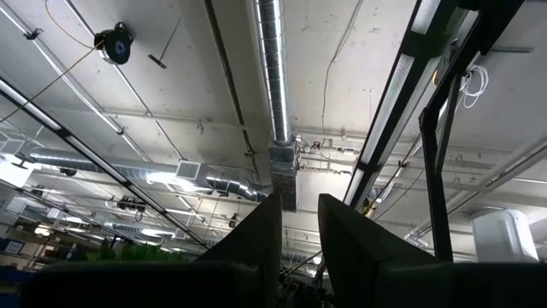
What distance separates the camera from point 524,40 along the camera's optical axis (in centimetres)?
154.2

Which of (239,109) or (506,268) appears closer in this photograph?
(506,268)

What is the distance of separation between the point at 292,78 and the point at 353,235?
2.004m

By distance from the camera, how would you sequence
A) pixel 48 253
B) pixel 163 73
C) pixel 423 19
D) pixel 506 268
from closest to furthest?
pixel 506 268 → pixel 423 19 → pixel 163 73 → pixel 48 253

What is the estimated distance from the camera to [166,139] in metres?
2.945

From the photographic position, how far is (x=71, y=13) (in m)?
1.698

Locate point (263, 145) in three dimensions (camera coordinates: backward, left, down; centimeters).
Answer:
(-279.4, 12.1, -10.6)

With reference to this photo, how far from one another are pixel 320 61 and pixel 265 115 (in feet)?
2.367

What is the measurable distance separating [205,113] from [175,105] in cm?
26.2

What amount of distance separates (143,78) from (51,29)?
0.609m

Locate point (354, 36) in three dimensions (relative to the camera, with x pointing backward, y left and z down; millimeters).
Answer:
(-1623, -463, -706)

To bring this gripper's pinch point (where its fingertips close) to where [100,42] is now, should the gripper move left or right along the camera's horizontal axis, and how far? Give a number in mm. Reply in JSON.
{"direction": "left", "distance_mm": 1064}

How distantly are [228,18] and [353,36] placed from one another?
73.8cm

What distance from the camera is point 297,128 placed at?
2499 millimetres

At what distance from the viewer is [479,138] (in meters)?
2.265

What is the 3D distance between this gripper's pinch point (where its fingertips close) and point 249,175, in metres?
3.340

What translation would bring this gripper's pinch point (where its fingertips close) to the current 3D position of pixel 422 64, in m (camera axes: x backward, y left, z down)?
(-1.026, -0.597, -0.398)

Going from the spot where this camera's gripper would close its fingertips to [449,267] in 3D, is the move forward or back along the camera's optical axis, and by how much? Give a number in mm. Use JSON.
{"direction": "back", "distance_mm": 73}

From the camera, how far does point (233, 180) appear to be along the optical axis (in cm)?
340.3

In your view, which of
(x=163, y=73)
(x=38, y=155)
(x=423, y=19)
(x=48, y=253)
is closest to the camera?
(x=423, y=19)

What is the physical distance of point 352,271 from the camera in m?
0.070

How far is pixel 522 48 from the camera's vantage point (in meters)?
1.578

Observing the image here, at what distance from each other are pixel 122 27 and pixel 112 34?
0.112 metres

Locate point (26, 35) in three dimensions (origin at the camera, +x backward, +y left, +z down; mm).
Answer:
(-1876, 1707, -826)

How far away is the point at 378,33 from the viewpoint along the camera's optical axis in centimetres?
158.3

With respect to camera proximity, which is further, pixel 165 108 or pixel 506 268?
pixel 165 108
